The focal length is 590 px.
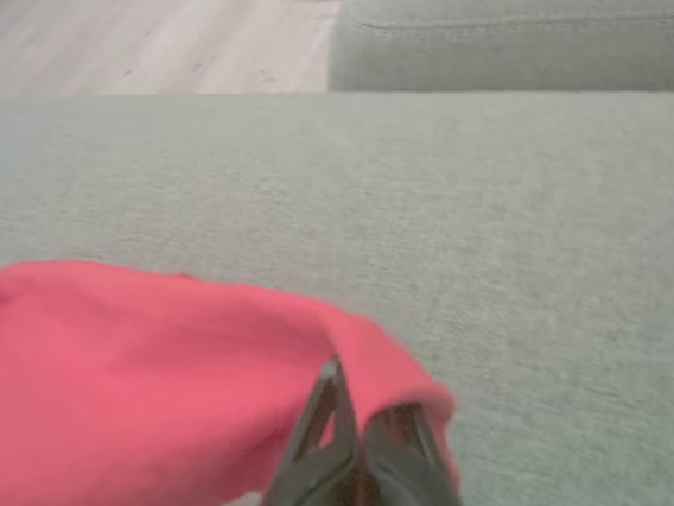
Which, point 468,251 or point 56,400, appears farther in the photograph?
point 468,251

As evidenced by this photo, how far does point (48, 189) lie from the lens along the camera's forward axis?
1.186ft

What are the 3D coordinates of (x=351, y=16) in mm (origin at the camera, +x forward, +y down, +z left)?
(485, -185, -12)

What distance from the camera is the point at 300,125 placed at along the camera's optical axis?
1.126ft

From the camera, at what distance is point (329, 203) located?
0.920 ft

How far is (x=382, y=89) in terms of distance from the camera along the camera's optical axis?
1.557 feet

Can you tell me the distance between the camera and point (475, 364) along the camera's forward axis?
199 mm

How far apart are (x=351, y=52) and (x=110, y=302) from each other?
1.160 ft

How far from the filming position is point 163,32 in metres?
1.339

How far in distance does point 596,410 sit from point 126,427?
14.1 cm

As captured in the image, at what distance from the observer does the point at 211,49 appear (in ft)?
4.039

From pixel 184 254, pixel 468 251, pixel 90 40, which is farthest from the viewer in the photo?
pixel 90 40

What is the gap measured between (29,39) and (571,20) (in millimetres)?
1500

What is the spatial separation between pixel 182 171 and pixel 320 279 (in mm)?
133

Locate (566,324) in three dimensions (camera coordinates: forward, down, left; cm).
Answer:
(20.0, 2.5, -8.0)

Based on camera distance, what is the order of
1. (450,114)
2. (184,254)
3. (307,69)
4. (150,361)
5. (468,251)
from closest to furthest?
(150,361), (468,251), (184,254), (450,114), (307,69)

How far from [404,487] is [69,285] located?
16.2 centimetres

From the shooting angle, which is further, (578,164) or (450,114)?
(450,114)

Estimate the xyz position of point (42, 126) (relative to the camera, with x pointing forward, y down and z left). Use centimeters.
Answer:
(43.1, -8.8, 20.8)

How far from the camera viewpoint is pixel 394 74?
0.466 m

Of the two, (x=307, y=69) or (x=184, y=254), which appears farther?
(x=307, y=69)

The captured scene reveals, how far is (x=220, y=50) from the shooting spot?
1.219 m

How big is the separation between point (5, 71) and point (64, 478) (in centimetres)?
155.8
